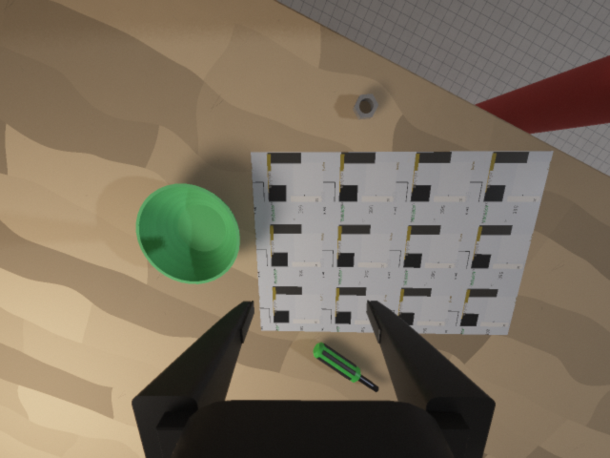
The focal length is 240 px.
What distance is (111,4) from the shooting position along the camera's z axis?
0.217 meters

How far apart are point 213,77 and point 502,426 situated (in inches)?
21.60

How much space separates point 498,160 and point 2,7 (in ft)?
1.589

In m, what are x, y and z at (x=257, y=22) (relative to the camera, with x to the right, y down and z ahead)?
(-0.042, -0.184, 0.217)

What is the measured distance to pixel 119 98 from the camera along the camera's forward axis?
0.237 meters

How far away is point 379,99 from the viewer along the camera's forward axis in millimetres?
230

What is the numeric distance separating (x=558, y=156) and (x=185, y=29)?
0.373m

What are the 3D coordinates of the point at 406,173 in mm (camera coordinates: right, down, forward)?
(103, -57, 246)

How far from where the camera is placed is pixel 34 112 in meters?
0.242

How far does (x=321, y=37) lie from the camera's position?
0.218 m

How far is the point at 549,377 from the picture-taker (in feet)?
1.001

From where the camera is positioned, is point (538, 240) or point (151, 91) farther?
point (538, 240)

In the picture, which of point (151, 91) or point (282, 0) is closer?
point (151, 91)

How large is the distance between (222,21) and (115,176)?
0.186 meters

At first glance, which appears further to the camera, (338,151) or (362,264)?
(362,264)

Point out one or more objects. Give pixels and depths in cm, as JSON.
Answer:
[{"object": "nut", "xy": [372, 103], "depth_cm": 22.5}, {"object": "screwdriver", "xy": [341, 364], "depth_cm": 28.8}, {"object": "bowl", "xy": [188, 234], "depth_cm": 26.6}]

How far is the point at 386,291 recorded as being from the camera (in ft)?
0.922

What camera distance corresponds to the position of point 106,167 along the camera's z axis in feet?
0.834
